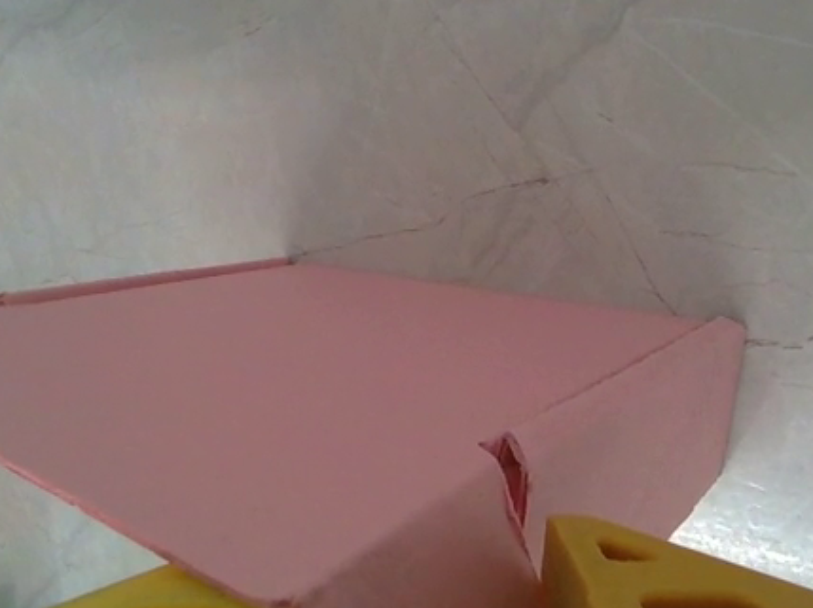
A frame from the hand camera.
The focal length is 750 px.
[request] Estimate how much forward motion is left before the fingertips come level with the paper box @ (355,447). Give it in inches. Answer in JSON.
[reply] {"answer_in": 0.3}
